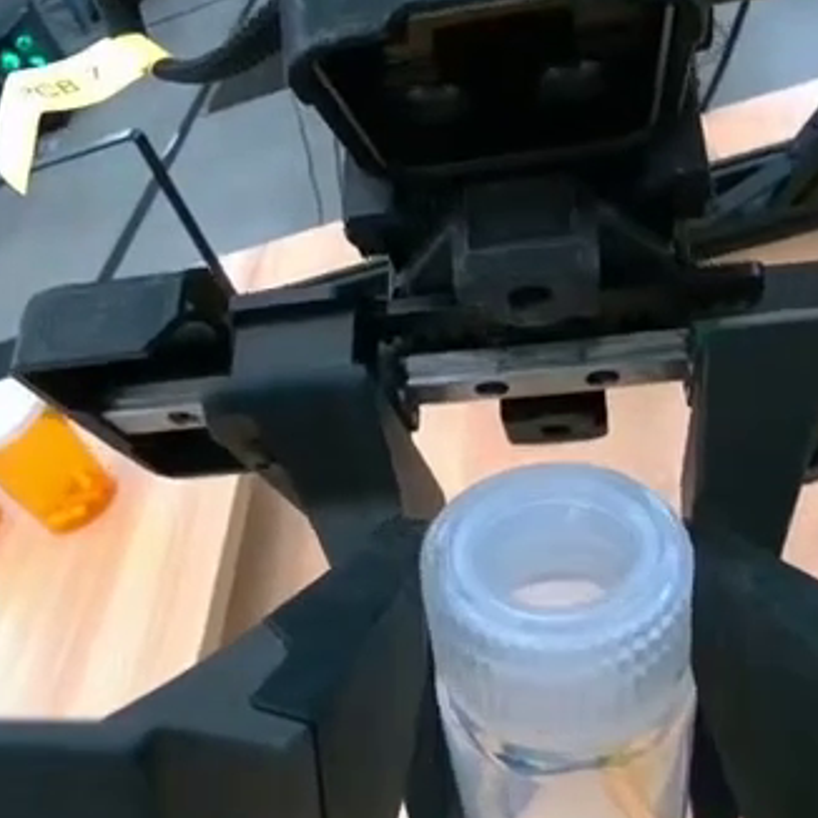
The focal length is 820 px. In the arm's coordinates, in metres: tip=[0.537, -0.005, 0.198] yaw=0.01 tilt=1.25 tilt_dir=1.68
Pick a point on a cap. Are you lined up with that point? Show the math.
Cap: at (550, 731)
Going straight down, the gripper lands at: (551, 570)
Offset right in the image ≈ -0.001 m
Offset up in the image ≈ -0.022 m
Image right, in the arm's axes = (cos(yaw), sin(yaw)) = (cos(0.01), sin(0.01)) = (1.000, 0.010)
Image up, in the arm's axes = (-sin(yaw), cos(yaw)) = (-0.010, 1.000)
Move = offset right × image right + offset up × image up = -0.001 × (1.000, 0.010) + (-0.022) × (-0.010, 1.000) = (-0.001, -0.022) m
New position = tip + move = (0.537, -0.005) + (-0.001, -0.022) = (0.536, -0.027) m
Distance to move = √((-0.001)² + (-0.022)²) = 0.022 m
Lined up (within 0.02 m)? 0.022 ≥ 0.02, so no
